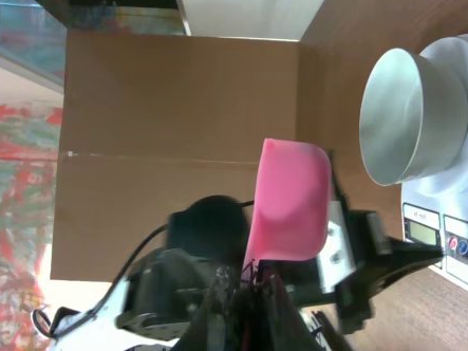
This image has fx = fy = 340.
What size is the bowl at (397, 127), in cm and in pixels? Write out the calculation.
Real span ≈ 9.9 cm
Opposite edges: (401, 182), (425, 59)
Span in the image = √((425 − 401)² + (182 − 59)²) = 125 px
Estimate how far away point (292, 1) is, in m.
0.866
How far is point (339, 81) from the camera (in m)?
0.707
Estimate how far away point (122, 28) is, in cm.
117.2
